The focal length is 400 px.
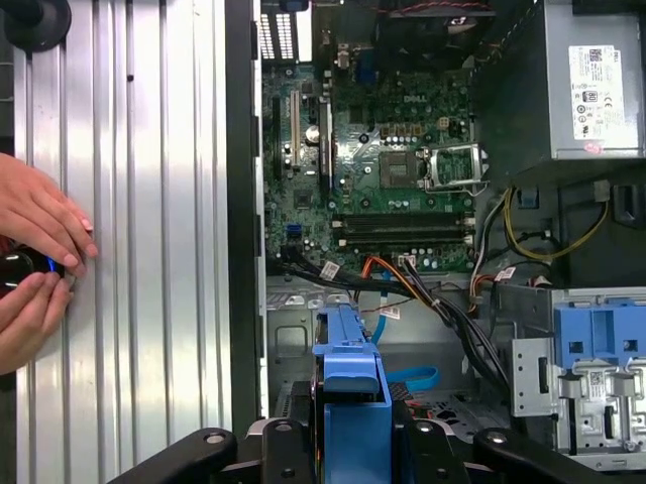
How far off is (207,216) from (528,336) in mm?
359

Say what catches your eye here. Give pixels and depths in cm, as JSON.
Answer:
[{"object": "disk", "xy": [351, 387], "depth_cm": 12.5}, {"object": "small dark obj", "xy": [19, 267], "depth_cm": 41.6}]

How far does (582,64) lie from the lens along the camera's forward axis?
32.5cm

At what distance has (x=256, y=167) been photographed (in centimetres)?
30.6

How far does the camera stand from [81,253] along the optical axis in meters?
0.468

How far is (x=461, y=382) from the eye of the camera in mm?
471

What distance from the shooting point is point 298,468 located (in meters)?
0.090

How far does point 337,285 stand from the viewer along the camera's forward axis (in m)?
0.396

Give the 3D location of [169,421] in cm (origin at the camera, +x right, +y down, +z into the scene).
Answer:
(-17.8, 20.4, 46.6)

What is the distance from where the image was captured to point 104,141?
0.475 metres

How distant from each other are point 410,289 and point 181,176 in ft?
0.969

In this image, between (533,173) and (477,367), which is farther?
(533,173)

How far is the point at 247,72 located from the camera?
0.302 meters

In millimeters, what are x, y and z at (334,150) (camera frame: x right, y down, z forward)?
(15, -111, 458)

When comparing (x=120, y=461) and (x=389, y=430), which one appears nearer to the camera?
(x=389, y=430)

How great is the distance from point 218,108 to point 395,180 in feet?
0.748

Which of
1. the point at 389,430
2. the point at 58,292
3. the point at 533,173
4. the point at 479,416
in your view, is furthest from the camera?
the point at 58,292

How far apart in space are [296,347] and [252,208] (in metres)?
0.222
